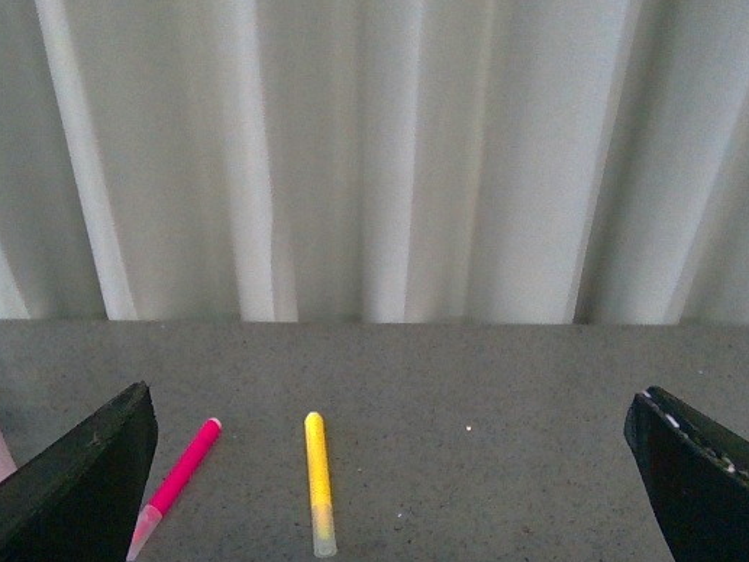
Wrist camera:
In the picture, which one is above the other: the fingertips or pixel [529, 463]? The fingertips.
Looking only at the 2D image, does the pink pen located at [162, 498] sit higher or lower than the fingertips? Lower.
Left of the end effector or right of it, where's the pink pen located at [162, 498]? Left.
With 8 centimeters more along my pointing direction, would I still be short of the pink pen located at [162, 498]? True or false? True.
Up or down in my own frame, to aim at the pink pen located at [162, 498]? Down.
